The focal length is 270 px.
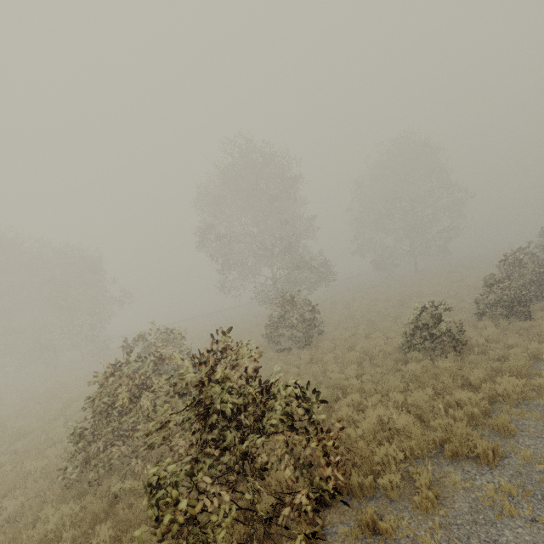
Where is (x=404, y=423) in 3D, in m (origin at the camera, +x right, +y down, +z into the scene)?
(3.23, 3.71, 6.65)

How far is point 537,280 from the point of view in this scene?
13641mm

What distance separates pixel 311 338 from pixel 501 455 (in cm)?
1186

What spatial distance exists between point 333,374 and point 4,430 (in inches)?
628

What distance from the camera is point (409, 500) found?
503 centimetres

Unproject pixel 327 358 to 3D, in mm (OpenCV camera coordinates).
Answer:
(2533, 3925, 12375)

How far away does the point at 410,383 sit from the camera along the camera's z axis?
8828 mm

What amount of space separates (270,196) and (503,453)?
2218 centimetres

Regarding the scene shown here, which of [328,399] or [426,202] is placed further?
[426,202]

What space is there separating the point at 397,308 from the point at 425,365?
987 centimetres

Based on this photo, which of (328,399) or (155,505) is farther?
(328,399)

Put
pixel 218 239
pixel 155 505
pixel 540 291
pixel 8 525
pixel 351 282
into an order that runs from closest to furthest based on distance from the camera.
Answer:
pixel 155 505
pixel 8 525
pixel 540 291
pixel 218 239
pixel 351 282

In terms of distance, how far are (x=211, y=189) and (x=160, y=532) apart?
90.2 ft

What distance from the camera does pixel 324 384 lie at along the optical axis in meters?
10.5

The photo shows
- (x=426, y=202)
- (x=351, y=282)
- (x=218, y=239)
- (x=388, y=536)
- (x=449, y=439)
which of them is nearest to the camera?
(x=388, y=536)

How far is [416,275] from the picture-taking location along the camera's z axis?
33.9 metres

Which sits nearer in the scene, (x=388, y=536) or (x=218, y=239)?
(x=388, y=536)

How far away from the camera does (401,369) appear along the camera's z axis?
10391 millimetres

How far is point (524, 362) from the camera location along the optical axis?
8.02m

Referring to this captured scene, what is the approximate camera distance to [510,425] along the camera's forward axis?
5.88 metres

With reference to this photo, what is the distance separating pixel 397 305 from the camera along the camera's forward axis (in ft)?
68.5

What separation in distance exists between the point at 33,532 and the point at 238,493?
4.87m

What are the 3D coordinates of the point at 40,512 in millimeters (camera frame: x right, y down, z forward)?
(-5795, 6007, 6805)
